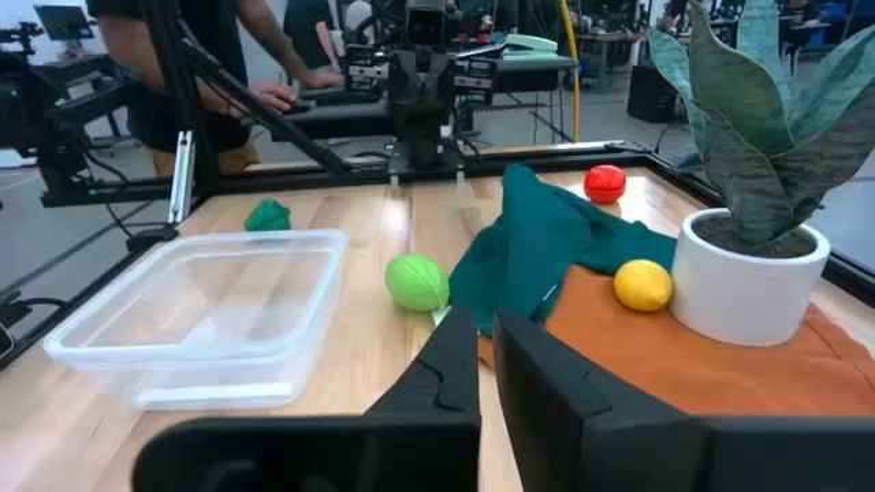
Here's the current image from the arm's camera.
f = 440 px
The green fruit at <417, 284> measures 5.5 cm across.
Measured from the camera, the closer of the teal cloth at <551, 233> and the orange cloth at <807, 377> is the orange cloth.
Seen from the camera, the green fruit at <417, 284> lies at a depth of 37.8 cm.
